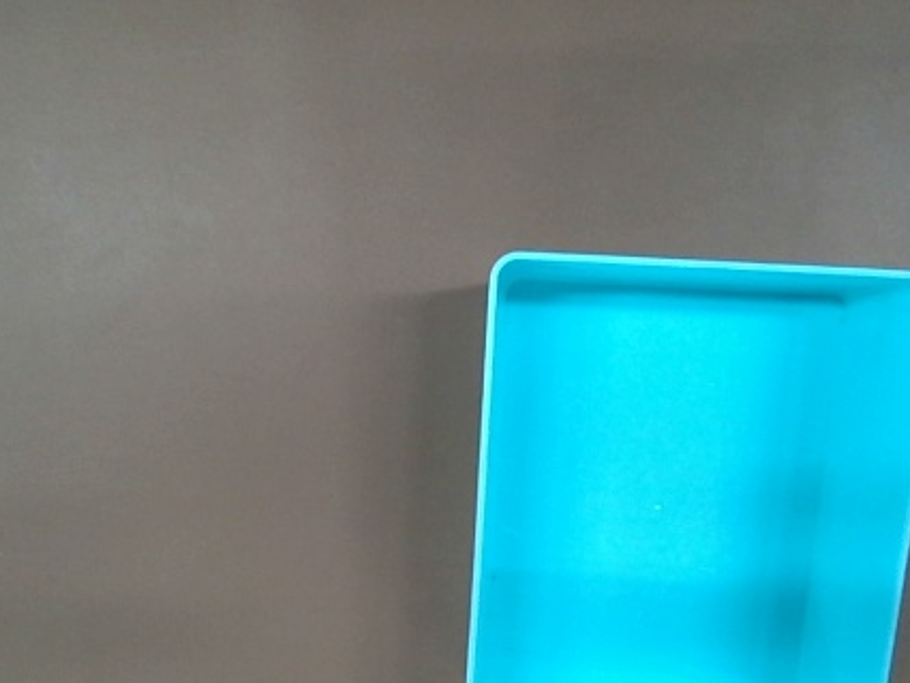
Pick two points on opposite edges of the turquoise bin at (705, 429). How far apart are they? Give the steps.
Physical size ≈ 25.9 cm
Opposite edges: (477, 523), (909, 548)
Size in the image = √((909 − 477)² + (548 − 523)²) = 433 px
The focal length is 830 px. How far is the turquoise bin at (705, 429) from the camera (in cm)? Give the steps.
Distance = focal length × physical size ÷ size in the image = 830 × 25.9 ÷ 433 = 49.6 cm
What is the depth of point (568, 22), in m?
0.51
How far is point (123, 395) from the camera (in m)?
0.57
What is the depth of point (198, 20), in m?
0.52
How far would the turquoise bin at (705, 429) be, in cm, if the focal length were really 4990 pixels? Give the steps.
Distance = focal length × physical size ÷ size in the image = 4990 × 25.9 ÷ 433 = 298.5 cm
